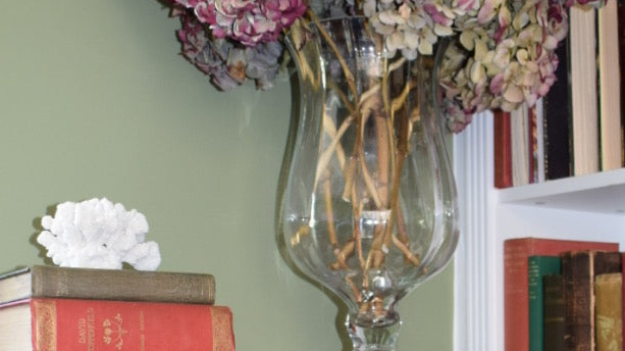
Question: So how long's the white coral specimen, in cm? Number only.
Answer: 12

